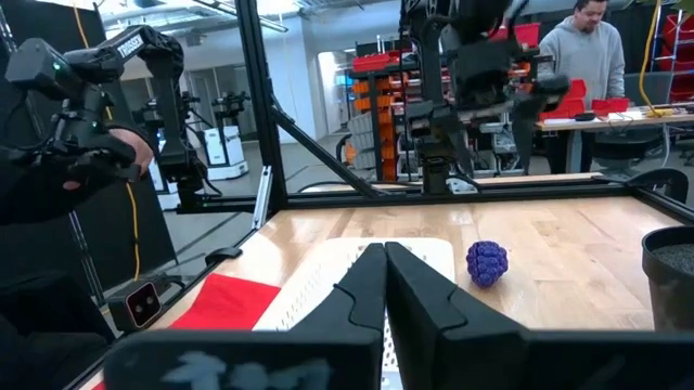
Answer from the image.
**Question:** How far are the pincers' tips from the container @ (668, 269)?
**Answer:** 278 mm.

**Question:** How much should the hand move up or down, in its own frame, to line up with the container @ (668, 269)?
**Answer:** Down 88 mm.

